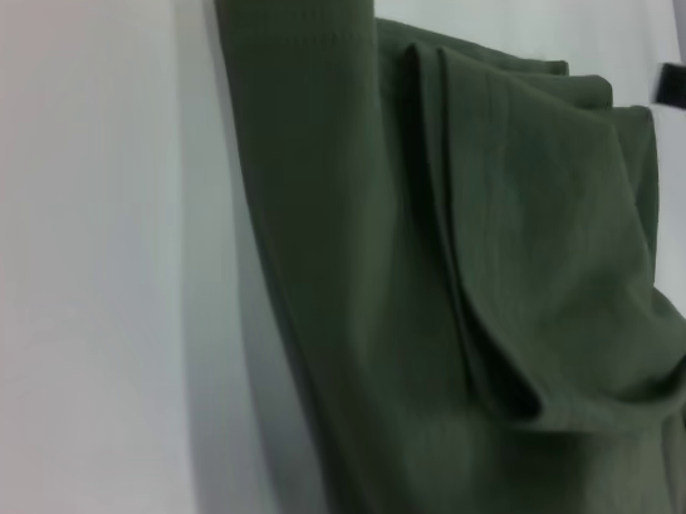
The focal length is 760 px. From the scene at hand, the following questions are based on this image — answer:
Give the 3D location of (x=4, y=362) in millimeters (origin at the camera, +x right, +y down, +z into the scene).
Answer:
(-61, 19, 137)

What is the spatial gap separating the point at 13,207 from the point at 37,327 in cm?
2.3

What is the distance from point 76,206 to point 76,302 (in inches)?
0.77

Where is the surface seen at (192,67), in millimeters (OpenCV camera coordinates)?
(-37, -47, 188)

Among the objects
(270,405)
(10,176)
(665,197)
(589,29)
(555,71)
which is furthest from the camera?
(665,197)

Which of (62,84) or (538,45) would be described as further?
(538,45)

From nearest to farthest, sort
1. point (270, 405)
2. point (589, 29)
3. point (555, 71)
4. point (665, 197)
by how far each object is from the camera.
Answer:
point (270, 405), point (555, 71), point (589, 29), point (665, 197)

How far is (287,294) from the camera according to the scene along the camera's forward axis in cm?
20.7

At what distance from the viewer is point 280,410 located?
0.20m

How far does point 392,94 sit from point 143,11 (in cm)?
9.7

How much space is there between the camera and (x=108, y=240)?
0.16m

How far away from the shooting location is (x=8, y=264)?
0.14 metres

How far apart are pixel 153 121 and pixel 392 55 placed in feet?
0.36

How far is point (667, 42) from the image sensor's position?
68.8cm

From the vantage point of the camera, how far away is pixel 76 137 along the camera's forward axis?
0.16 m

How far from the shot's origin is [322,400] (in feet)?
0.69

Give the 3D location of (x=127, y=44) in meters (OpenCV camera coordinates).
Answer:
(-0.048, -0.048, 0.172)

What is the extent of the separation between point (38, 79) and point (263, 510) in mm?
112

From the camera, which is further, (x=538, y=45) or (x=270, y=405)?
(x=538, y=45)

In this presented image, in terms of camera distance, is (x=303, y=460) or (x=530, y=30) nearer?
(x=303, y=460)

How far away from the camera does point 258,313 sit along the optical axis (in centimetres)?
19.7

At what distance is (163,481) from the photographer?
6.45 inches
